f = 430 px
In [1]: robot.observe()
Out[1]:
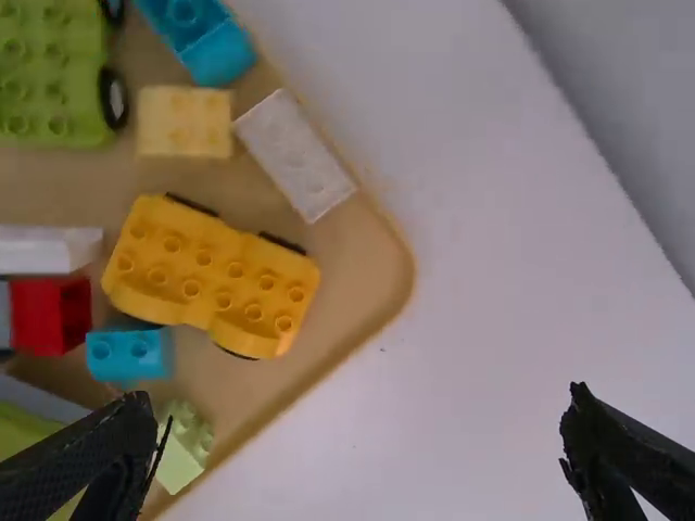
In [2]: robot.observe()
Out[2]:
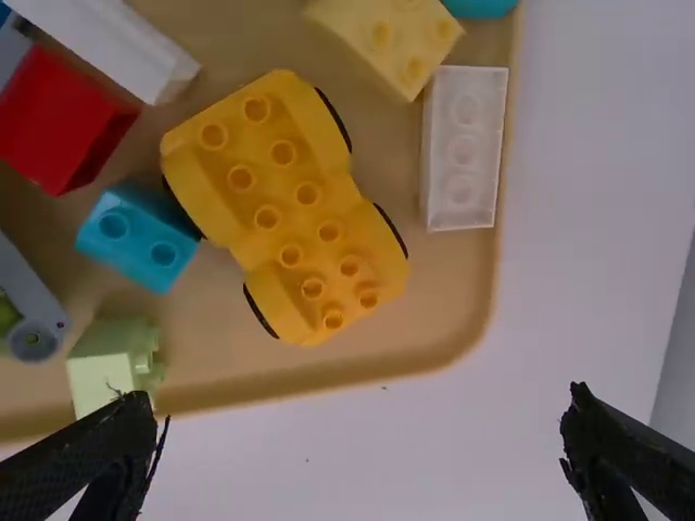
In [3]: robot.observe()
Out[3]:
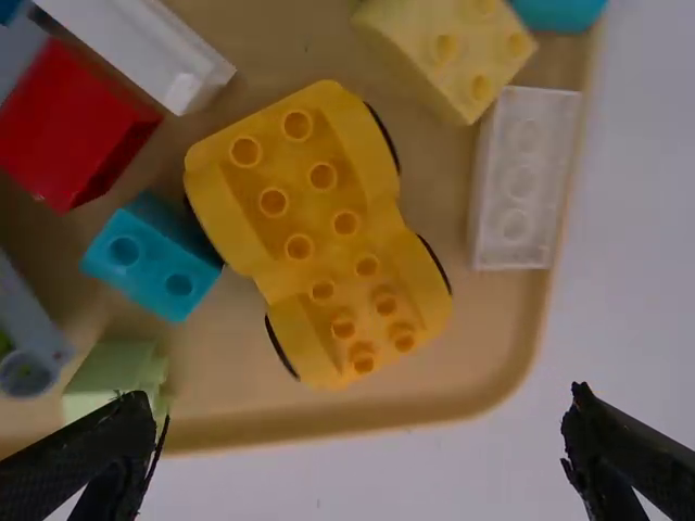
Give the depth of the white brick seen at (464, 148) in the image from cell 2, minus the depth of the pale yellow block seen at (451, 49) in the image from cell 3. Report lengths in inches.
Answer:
1.9
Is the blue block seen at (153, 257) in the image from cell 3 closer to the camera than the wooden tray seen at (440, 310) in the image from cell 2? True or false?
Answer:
true
